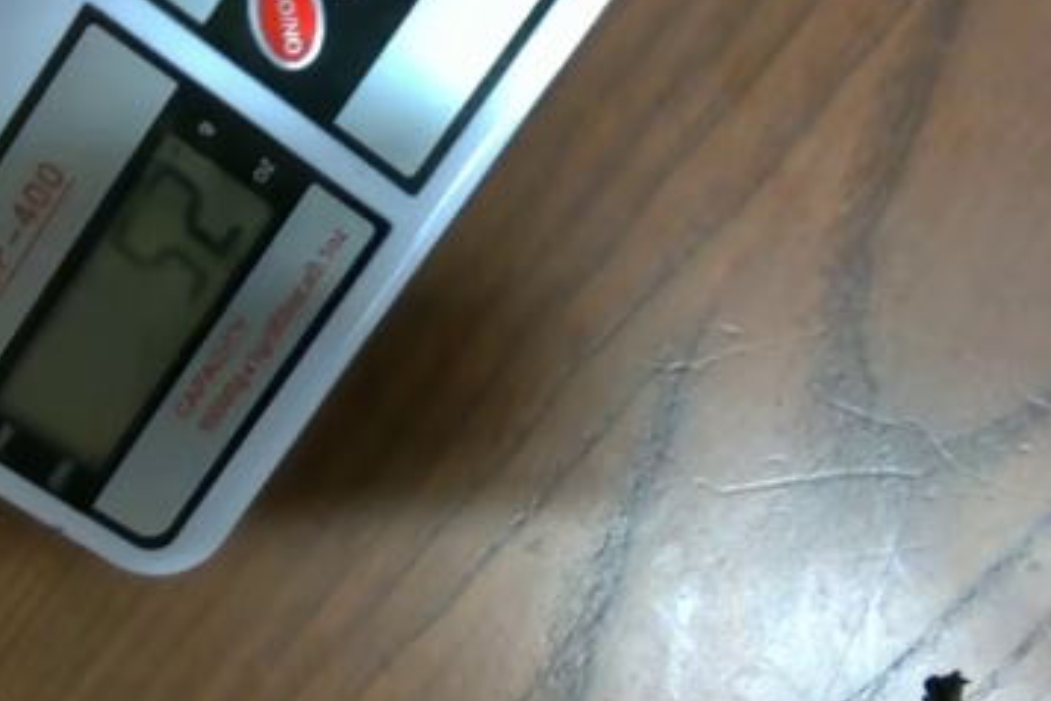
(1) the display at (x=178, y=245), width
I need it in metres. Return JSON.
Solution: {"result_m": 0.020}
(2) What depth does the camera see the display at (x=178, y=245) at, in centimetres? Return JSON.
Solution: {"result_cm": 15.1}
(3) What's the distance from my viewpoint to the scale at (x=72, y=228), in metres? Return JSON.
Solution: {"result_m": 0.148}
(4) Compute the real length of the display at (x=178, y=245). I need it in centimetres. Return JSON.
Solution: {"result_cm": 5.2}
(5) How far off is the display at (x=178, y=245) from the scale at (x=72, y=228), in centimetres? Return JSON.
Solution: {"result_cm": 1.6}
